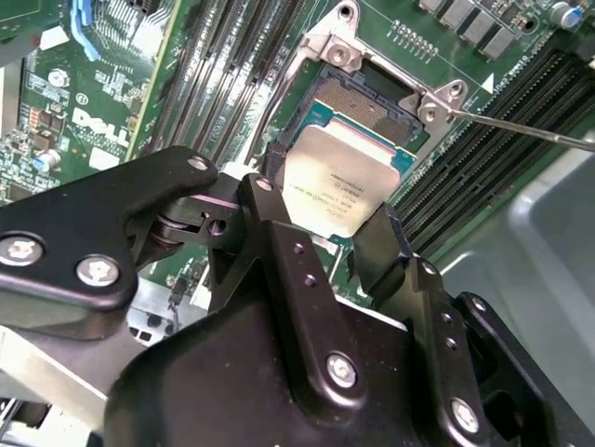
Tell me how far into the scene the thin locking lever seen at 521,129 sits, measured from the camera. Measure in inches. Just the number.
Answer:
4.8
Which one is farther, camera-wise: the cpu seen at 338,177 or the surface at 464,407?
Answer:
cpu seen at 338,177
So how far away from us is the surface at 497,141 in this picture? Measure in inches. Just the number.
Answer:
6.5
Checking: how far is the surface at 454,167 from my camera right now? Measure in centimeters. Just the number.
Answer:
17.5
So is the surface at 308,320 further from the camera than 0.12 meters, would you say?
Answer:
Nope.
